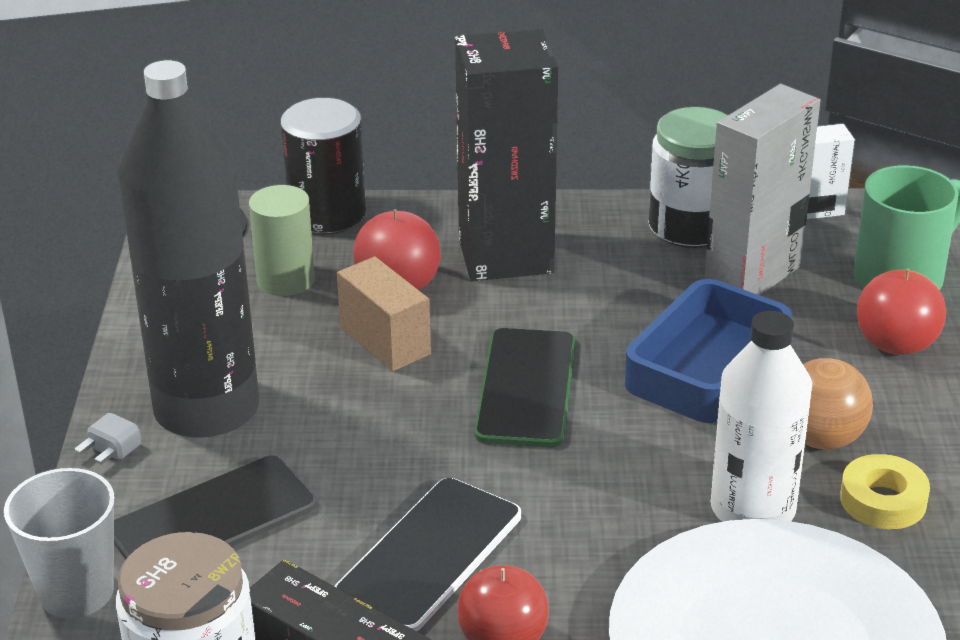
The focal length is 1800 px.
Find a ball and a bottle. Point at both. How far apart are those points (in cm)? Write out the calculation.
Ball: pixel (836, 404), depth ≈ 139.6 cm
Bottle: pixel (188, 262), depth ≈ 136.2 cm
Gap in the image plane ≈ 50.8 cm
Depth gap = 139.6 - 136.2 = 3.4 cm
Total distance = √(gap in the image plane² + depth gap²) = √(50.8² + 3.4²) = 50.9 cm
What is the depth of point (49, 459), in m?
2.89
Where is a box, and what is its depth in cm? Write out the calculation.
Location: (506, 153)
Edges: (505, 32), (510, 277)
Size in the image = √((510 - 505)² + (277 - 32)²) = 245 px
Real size ≈ 22.3 cm
Depth = focal length · real size / size in the image = 1800 · 22.3 / 245 = 163.8 cm
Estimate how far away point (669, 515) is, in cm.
138.1
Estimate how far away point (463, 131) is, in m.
1.58
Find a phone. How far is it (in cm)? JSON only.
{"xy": [222, 507], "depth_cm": 138.1}
